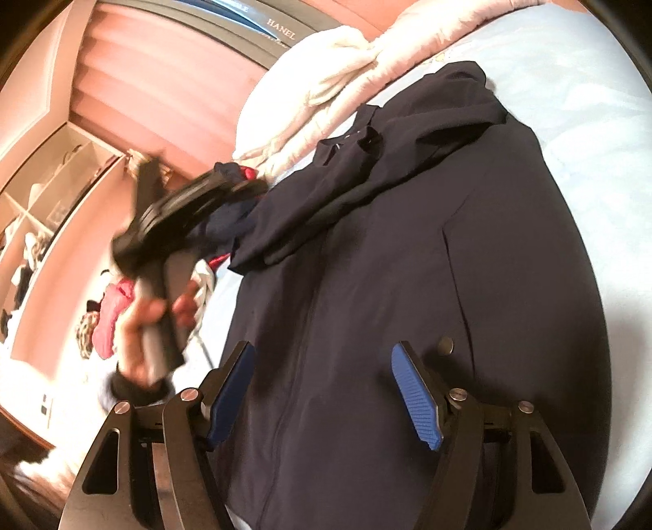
Depth estimate for the jacket @ column 407, row 265, please. Around 20.4cm
Compared with point column 508, row 314, is the snap button @ column 445, row 347 closer to the camera? No
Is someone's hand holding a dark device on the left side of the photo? Yes, it is
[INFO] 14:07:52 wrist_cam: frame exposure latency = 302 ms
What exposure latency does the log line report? 302 ms
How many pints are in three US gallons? There are 24 pints in three US gallons.
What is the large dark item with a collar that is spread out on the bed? A jacket
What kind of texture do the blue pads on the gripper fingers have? Fine ridges
